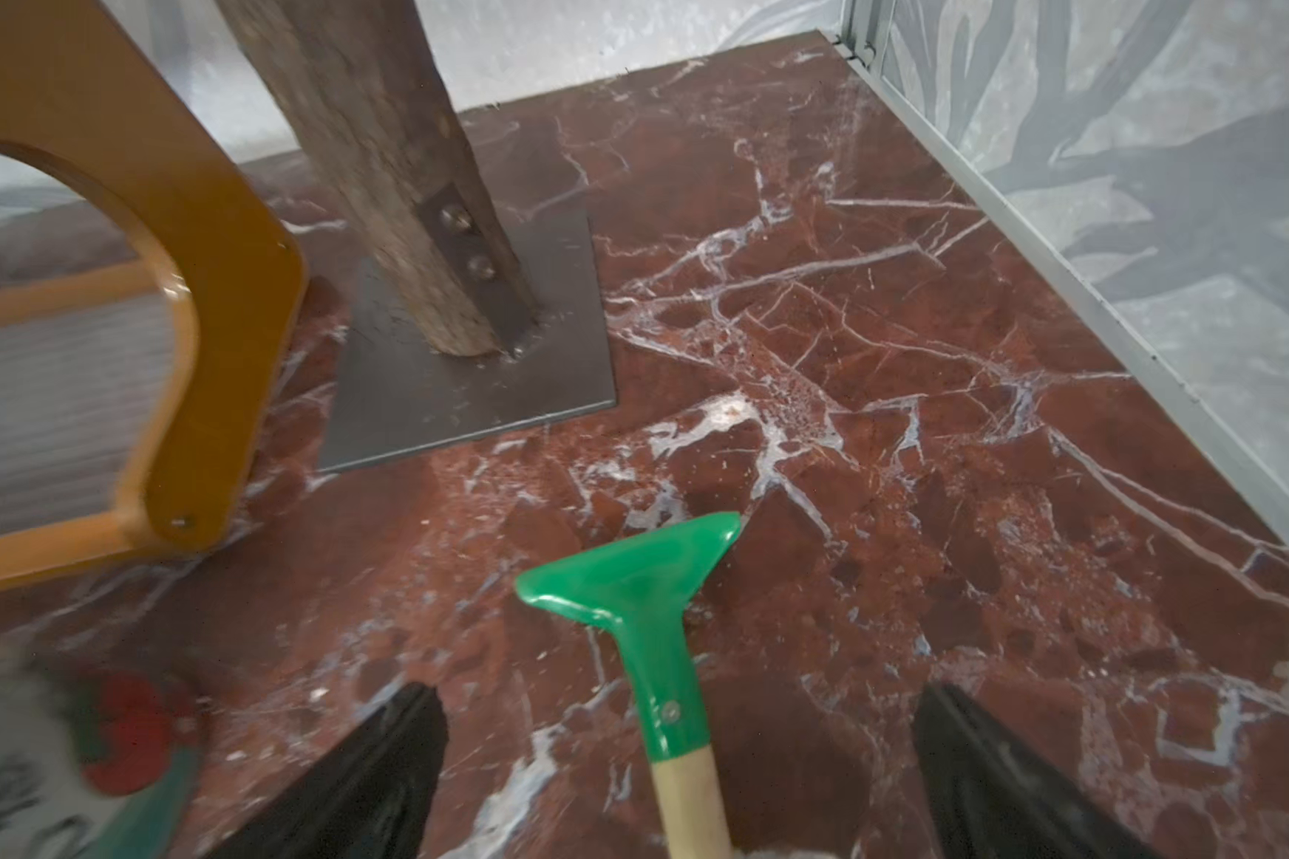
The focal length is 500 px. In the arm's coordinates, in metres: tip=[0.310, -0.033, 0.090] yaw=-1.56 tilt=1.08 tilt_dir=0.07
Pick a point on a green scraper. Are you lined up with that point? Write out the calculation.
Green scraper: at (636, 586)
Going straight down, the gripper lands at: (700, 731)
Error right in the picture ≈ -0.019 m
Error up in the picture ≈ 0.035 m
Picture right, in the arm's axes = (cos(yaw), sin(yaw)) = (cos(-1.56), sin(-1.56)) = (0.011, -1.000)
Picture up, in the arm's axes = (-sin(yaw), cos(yaw)) = (1.000, 0.011)
Move = error right × picture right + error up × picture up = -0.019 × (0.011, -1.000) + 0.035 × (1.000, 0.011) = (0.035, 0.019) m
Goal = tip + move = (0.310, -0.033) + (0.035, 0.019) = (0.345, -0.014) m
Length of the move = √(0.035² + 0.019²) = 0.040 m
Lined up (within 0.02 m)? 0.040 ≥ 0.02, so no
